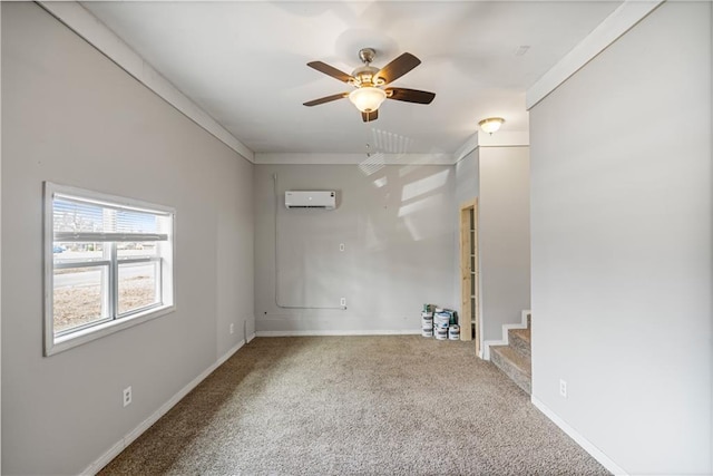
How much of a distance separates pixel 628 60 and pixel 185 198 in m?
3.45

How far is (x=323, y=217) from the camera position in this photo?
5.07 m

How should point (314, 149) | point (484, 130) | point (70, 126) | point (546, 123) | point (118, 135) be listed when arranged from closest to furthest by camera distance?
point (70, 126) → point (118, 135) → point (546, 123) → point (484, 130) → point (314, 149)

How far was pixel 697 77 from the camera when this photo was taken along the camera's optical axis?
4.91 feet

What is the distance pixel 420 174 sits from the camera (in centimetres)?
511

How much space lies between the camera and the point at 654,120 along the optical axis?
170 centimetres

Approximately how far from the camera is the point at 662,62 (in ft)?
5.45

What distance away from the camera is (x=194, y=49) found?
2.29m

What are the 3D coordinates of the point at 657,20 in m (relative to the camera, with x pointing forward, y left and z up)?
(1.68, -1.56, 1.12)

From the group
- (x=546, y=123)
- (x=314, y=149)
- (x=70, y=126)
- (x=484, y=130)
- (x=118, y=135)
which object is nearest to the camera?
(x=70, y=126)

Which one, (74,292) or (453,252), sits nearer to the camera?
(74,292)

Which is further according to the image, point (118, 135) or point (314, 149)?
point (314, 149)

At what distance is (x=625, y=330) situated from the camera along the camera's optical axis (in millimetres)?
1888

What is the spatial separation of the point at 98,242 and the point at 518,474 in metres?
3.00

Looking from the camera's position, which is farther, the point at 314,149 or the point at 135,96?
the point at 314,149

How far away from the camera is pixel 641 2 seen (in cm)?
176

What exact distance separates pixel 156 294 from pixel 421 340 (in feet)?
11.2

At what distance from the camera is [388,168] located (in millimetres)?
5109

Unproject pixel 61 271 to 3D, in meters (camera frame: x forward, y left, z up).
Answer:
(1.86, 1.68, -0.19)

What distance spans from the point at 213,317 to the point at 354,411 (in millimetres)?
1909

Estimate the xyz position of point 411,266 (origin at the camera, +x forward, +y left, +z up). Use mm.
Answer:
(5082, -859, -451)

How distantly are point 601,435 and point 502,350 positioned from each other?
64.7 inches

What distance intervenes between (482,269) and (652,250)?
2358 millimetres
